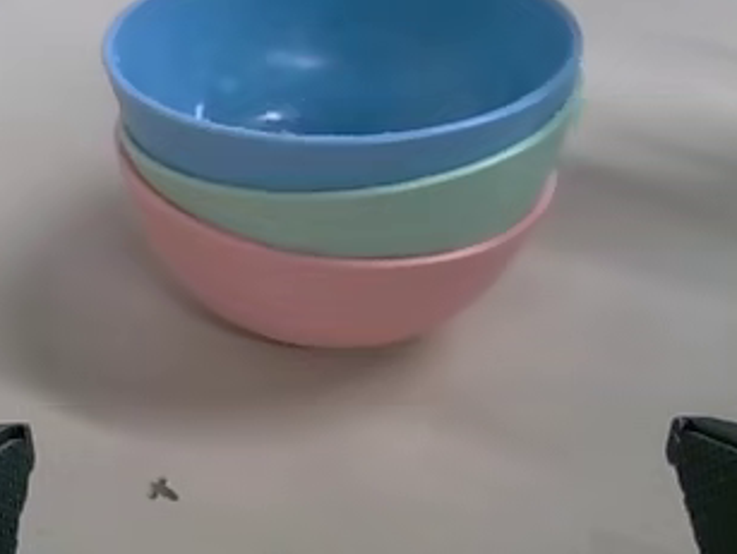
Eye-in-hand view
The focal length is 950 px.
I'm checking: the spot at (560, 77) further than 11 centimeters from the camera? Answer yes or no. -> yes
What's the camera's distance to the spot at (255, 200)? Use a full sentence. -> The camera is separated from the spot at (255, 200) by 24.0 centimeters.
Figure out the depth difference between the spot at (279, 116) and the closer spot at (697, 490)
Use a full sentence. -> The depth of the spot at (279, 116) exceeds that of the spot at (697, 490) by 23.9 centimeters.
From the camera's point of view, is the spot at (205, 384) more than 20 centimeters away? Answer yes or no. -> yes
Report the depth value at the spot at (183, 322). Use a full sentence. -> Seen from the camera, the spot at (183, 322) lies at a depth of 29.6 centimeters.
